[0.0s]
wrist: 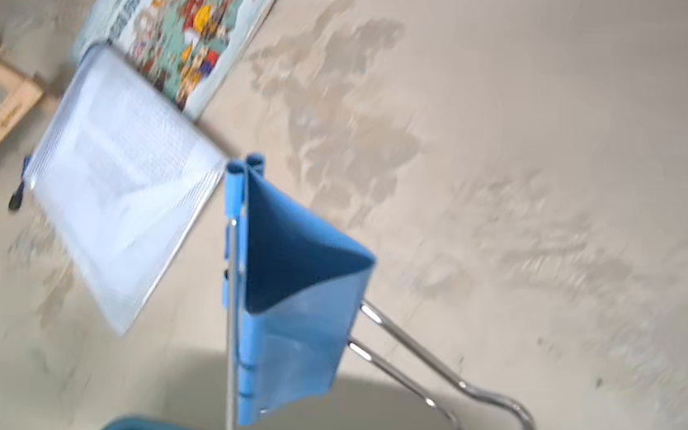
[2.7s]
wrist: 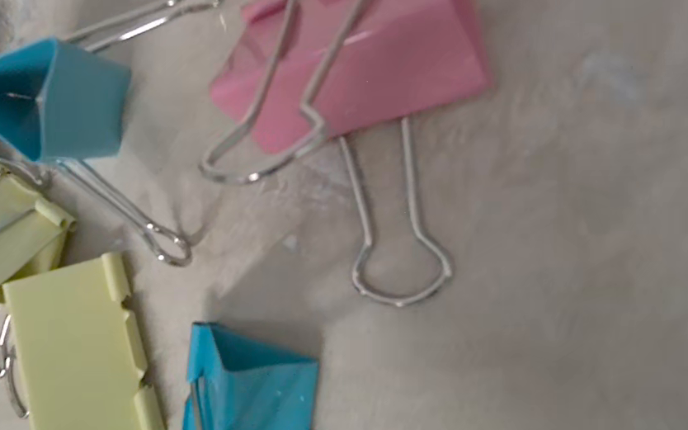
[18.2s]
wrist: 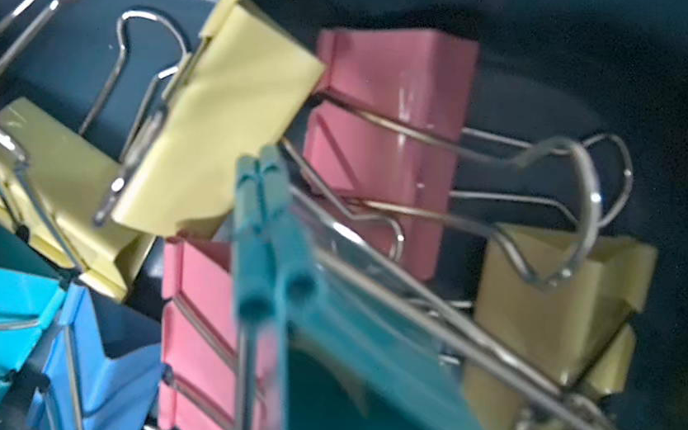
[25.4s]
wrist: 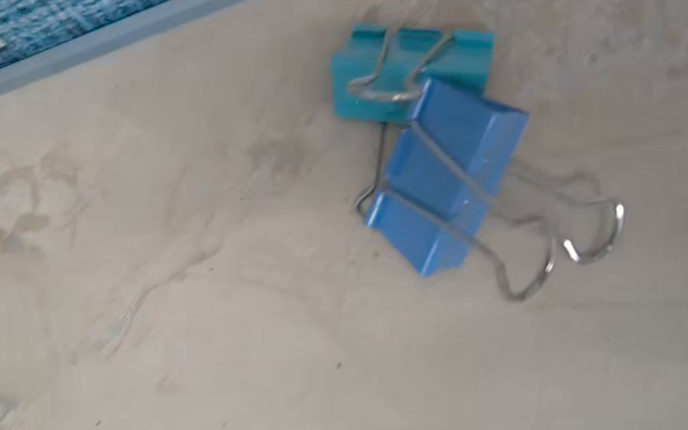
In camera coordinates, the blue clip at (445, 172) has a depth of eighteen centimetres.
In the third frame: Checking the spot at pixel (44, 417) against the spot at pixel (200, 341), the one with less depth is the spot at pixel (200, 341).
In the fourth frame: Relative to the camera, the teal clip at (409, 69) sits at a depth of twenty centimetres.
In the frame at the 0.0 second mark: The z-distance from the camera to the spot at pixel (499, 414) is thirty-two centimetres.
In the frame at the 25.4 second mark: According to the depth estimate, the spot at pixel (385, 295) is twenty-one centimetres from the camera.
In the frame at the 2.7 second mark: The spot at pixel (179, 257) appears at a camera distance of fifteen centimetres.
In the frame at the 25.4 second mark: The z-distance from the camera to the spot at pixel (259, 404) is twenty centimetres.
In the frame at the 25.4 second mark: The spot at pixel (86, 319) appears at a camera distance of twenty-two centimetres.
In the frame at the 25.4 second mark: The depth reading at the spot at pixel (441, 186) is eighteen centimetres.
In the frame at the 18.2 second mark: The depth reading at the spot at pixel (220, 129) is twelve centimetres.
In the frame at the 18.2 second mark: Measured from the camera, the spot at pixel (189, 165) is twelve centimetres away.
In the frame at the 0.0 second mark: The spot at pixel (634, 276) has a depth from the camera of thirty-one centimetres.
